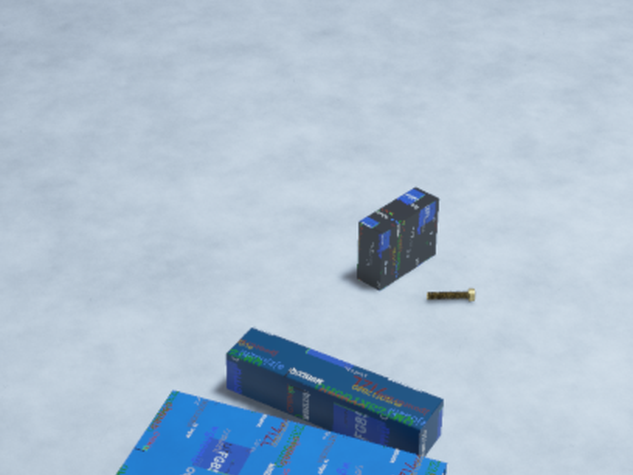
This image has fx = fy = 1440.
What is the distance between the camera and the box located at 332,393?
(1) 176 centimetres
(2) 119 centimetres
2
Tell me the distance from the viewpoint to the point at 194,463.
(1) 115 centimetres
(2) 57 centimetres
1
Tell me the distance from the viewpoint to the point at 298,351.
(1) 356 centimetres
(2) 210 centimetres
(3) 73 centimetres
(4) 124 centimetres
4
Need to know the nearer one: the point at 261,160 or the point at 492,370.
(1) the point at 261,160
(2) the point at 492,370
2
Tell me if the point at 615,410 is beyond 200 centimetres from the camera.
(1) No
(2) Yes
1
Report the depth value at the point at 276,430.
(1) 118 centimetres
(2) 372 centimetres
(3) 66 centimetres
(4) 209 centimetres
1
